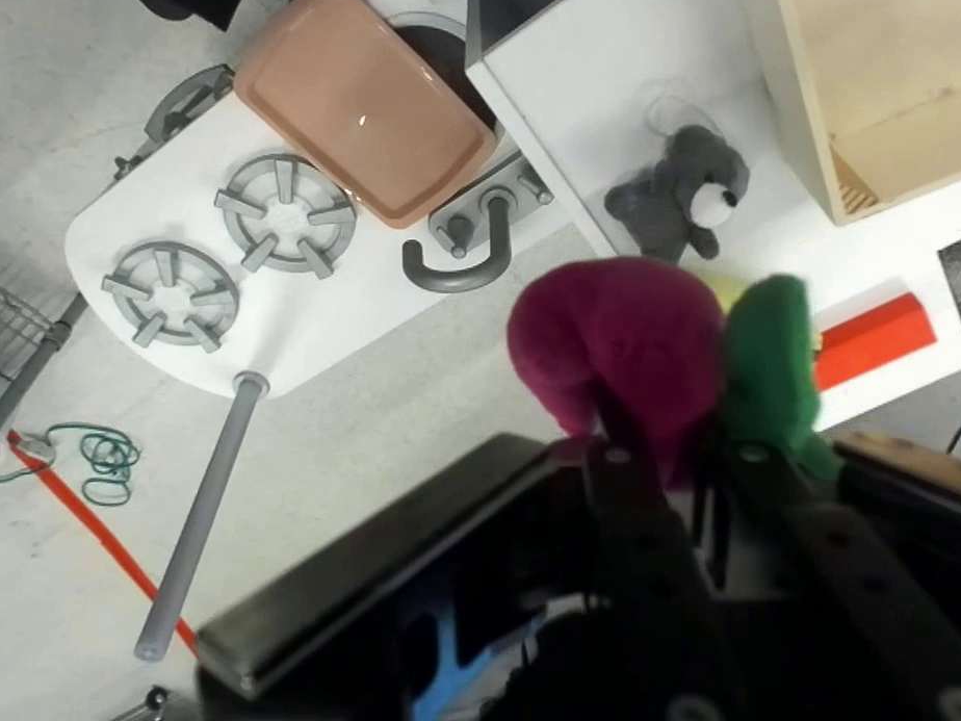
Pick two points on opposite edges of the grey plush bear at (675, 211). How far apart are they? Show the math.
Actual size ≈ 5.9 cm
Edge pixels: (637, 245), (740, 154)
Size in the image = sqrt((740 - 637)^2 + (245 - 154)^2) = 137 px
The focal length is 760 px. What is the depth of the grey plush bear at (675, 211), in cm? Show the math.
Distance = focal length * actual size / size in the image = 760 * 5.9 / 137 = 32.7 cm
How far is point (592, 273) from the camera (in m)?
0.16
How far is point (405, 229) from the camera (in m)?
0.80
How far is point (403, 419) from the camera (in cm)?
159.3
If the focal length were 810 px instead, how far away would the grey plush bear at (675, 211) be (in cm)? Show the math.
Distance = focal length * actual size / size in the image = 810 * 5.9 / 137 = 34.9 cm
